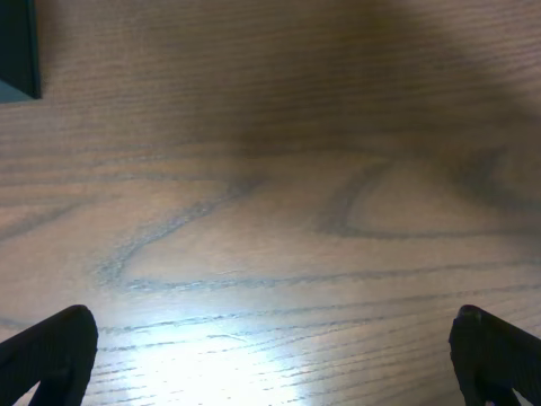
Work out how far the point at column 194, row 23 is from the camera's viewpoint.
about 232 millimeters

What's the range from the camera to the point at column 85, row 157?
about 223 millimeters

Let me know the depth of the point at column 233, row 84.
about 230 millimeters

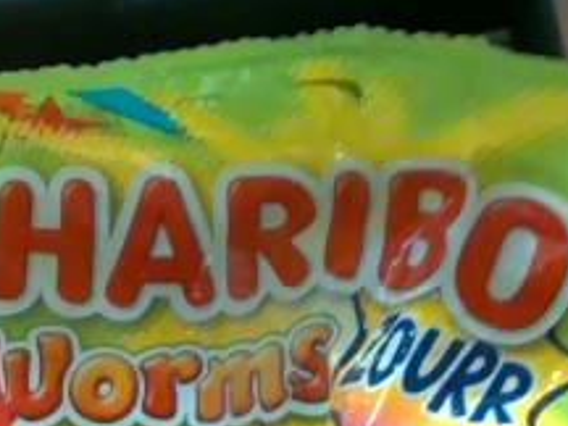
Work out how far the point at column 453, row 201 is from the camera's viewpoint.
about 131 millimeters

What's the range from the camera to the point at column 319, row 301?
about 136 millimeters

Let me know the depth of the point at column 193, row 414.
about 135 millimeters

